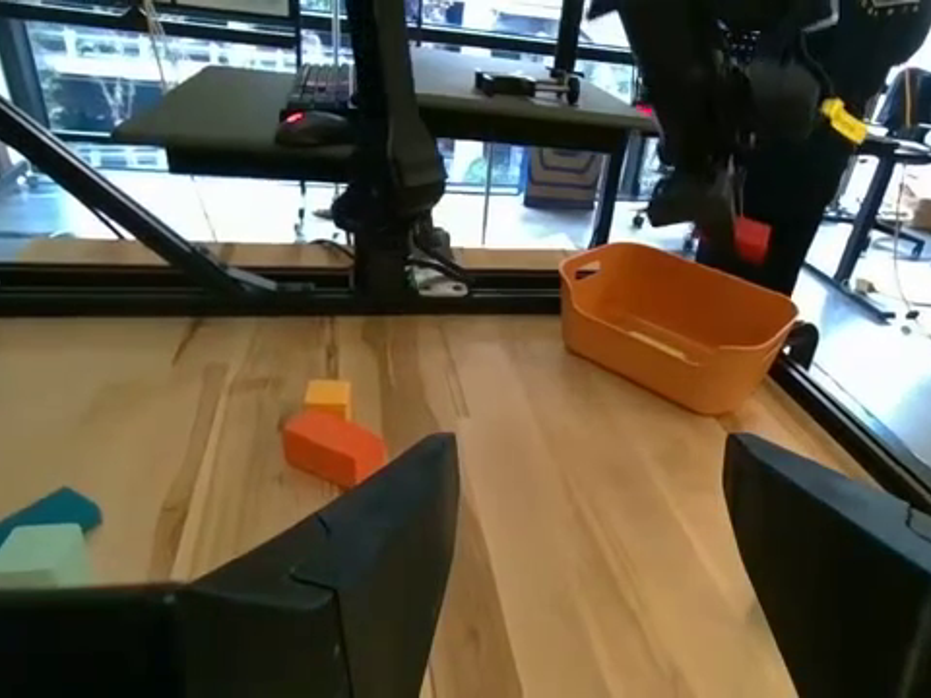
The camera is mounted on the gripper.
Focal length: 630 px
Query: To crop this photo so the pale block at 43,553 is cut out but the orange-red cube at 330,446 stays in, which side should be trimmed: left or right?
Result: left
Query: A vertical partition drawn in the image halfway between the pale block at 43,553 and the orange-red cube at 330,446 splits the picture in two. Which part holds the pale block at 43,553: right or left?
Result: left
